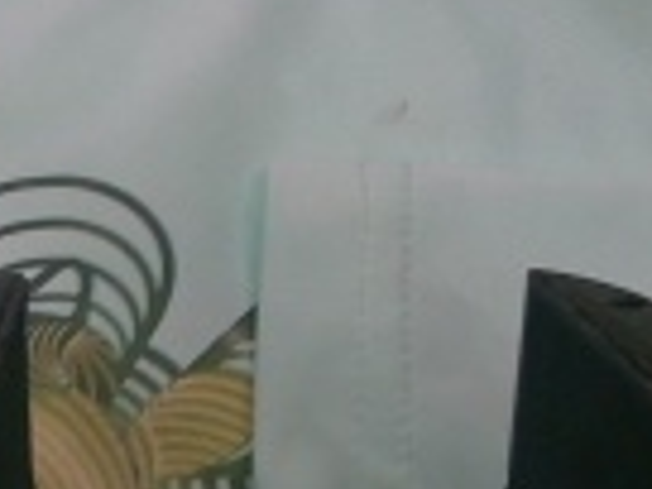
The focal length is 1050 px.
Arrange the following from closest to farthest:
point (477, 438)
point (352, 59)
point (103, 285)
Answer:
point (477, 438) < point (103, 285) < point (352, 59)

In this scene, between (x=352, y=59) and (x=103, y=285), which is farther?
(x=352, y=59)

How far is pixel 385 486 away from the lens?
0.110 metres

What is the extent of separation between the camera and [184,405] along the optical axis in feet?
0.431

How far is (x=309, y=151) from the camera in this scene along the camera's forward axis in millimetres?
154

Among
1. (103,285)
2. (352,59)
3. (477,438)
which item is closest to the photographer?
(477,438)

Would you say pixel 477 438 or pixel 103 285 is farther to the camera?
pixel 103 285

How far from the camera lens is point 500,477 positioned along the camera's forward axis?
115mm

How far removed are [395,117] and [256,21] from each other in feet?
0.090

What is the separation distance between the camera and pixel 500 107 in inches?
6.46

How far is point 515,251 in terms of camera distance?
140 millimetres

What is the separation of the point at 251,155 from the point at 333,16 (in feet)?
0.100

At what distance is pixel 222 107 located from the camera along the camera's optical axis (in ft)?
0.514

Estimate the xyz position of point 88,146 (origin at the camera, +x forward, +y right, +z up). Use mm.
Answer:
(149, -35, 14)

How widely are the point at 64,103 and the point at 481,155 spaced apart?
0.204ft

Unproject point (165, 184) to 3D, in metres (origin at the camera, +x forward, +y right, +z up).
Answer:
(0.148, -0.023, 0.009)

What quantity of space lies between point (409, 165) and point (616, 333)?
6.9cm

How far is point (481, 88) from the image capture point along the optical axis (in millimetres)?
165

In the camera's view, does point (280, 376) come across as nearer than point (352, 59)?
Yes

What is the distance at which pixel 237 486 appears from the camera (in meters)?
0.117

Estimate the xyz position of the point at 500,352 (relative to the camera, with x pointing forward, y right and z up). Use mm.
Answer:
(128, 20, -13)

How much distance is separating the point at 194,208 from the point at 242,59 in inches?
1.11
